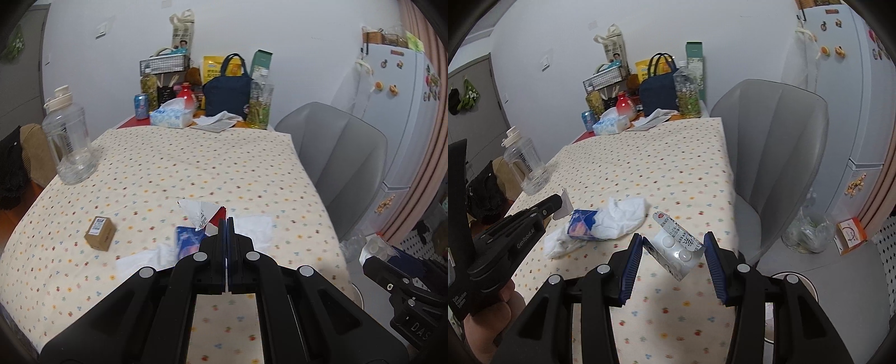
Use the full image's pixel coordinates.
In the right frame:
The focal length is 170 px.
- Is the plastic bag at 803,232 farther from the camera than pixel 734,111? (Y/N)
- Y
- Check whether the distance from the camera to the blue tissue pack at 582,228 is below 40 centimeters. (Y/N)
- Y
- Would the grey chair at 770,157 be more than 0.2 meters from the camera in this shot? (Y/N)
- Y
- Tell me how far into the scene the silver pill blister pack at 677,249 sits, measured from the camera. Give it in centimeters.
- 13 centimeters
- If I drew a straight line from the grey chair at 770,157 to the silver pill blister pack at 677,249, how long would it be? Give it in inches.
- 20 inches
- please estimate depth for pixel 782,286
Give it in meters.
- 0.06 meters
